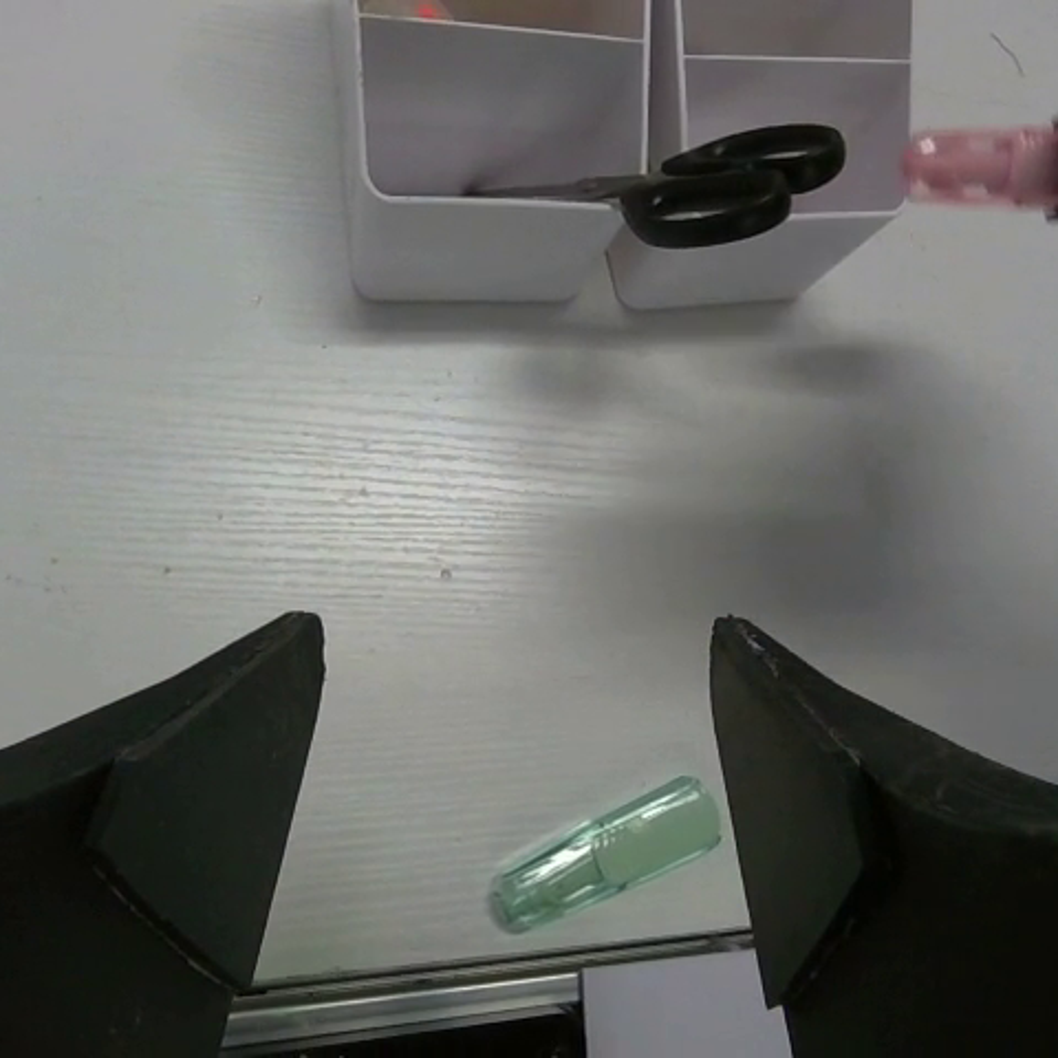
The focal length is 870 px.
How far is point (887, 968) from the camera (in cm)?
7.2
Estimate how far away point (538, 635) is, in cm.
32.3
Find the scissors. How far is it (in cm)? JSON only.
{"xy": [719, 192], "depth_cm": 24.0}
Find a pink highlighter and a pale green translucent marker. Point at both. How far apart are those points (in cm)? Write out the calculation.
Pink highlighter: at (1037, 166), depth ≈ 28.4 cm
Pale green translucent marker: at (660, 832), depth ≈ 31.0 cm
Gap across the image ≈ 25.9 cm
Depth gap = 31.0 - 28.4 = 2.6 cm
Straight-line distance = √(gap across the image² + depth gap²) = √(25.9² + 2.6²) = 26.0 cm
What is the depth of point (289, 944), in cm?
28.1
